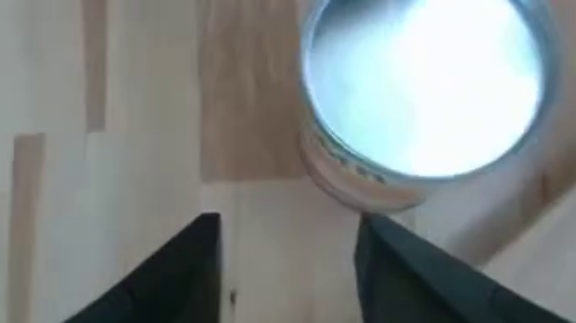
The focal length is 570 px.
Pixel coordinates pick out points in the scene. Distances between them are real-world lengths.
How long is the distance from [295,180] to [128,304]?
18.2 centimetres

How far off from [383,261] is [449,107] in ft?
0.225

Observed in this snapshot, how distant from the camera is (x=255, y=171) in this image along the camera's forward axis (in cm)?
24.8

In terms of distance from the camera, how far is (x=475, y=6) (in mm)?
152

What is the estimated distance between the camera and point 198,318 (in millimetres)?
73

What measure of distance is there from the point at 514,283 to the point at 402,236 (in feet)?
0.394

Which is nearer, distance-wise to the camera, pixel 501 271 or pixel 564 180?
pixel 501 271

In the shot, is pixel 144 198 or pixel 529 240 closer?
pixel 529 240

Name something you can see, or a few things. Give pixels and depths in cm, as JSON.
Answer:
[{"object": "can", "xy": [425, 61], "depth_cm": 15.0}]

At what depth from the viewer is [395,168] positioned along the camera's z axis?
0.481 ft

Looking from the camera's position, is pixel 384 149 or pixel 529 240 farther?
pixel 529 240

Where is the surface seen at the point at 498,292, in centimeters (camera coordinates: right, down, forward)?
(2.7, 1.7, 7.6)

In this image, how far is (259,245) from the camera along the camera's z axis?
0.242 metres

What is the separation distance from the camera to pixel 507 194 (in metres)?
0.244

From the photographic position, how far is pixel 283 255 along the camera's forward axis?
242 mm

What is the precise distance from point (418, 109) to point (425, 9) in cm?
2.7

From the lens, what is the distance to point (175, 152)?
9.84 inches

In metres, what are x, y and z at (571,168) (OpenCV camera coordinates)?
(0.116, 0.003, 0.246)
